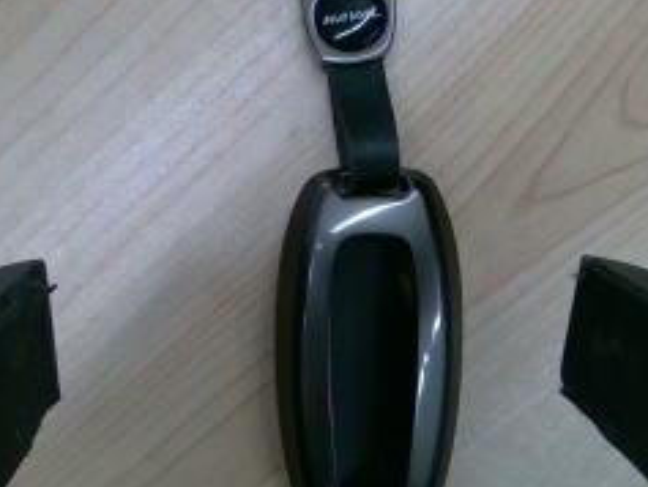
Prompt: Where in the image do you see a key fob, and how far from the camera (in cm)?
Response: [373, 354], 13.0 cm

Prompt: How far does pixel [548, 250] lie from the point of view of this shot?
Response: 14.9 cm

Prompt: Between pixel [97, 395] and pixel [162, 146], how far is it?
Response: 6.5 cm

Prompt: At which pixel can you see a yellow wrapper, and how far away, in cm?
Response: Yellow wrapper not visible

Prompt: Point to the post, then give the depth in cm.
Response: Not in frame

